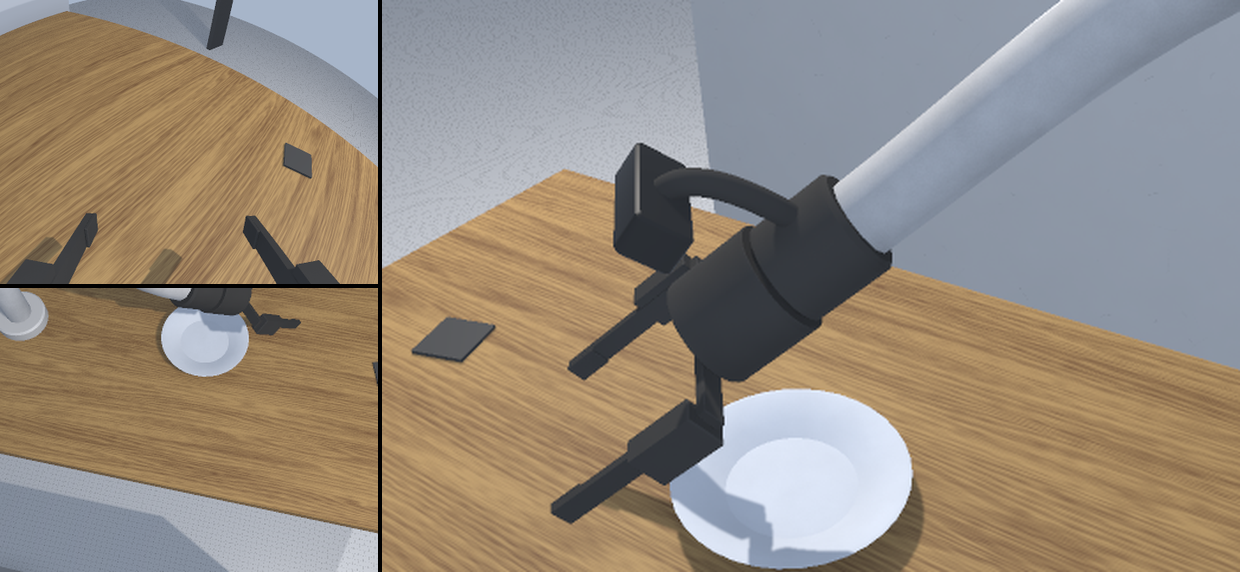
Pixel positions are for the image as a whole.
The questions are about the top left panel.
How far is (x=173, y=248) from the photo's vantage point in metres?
0.191

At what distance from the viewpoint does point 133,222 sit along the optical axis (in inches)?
7.92

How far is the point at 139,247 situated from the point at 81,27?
0.580 m

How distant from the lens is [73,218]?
189 millimetres

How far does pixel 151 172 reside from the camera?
9.64 inches

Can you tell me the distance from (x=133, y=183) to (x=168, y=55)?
30.9 cm

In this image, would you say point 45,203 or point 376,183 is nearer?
point 45,203

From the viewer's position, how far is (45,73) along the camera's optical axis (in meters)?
0.350

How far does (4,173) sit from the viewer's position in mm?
202

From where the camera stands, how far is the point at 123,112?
304 millimetres

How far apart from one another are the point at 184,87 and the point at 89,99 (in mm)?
152

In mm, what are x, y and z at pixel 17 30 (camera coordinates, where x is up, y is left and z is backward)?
(365, 505, -511)

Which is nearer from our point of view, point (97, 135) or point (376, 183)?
point (97, 135)

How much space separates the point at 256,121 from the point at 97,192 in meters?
0.246

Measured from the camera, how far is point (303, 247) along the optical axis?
8.39 inches

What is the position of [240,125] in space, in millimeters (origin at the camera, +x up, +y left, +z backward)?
(25, -75, -330)

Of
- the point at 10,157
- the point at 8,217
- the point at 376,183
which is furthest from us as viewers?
the point at 376,183
